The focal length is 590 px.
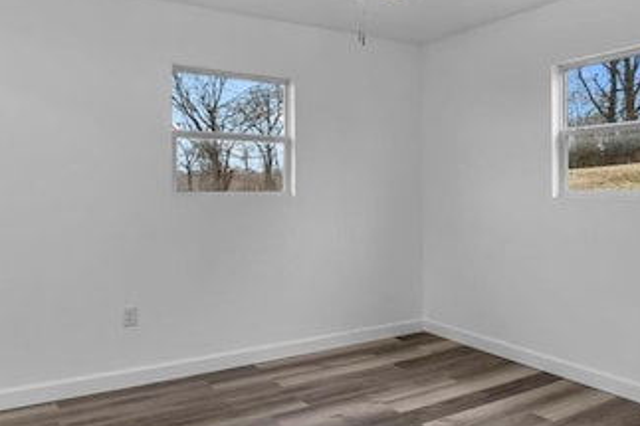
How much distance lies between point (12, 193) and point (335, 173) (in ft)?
7.15

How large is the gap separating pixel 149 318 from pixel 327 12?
241cm

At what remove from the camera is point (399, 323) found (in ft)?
16.4

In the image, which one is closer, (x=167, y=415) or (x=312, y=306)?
(x=167, y=415)

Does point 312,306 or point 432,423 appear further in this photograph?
point 312,306

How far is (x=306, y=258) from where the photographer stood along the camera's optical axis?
455 centimetres

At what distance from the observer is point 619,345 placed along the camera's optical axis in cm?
344

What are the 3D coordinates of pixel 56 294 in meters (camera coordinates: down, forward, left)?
(0.48, 3.74, 1.56)

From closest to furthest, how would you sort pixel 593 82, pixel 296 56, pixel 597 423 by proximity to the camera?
pixel 597 423
pixel 593 82
pixel 296 56

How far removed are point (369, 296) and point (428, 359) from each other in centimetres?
78

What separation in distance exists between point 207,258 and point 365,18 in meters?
2.08

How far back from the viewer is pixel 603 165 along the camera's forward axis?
3.57 metres

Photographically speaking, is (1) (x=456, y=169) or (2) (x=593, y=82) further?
(1) (x=456, y=169)

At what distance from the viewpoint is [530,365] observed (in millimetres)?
4056

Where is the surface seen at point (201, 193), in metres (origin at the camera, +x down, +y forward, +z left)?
(-0.15, 4.17, 0.81)

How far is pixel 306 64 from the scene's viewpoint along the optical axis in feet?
14.7

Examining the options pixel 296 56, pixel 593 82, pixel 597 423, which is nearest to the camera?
pixel 597 423

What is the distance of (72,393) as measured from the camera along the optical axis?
12.4 ft

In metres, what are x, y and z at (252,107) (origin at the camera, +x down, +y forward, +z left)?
(-0.79, 4.40, 0.49)

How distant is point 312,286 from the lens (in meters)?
4.59

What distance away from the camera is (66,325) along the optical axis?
3780mm

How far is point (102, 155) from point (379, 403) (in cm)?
228

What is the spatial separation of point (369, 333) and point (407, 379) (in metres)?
0.96
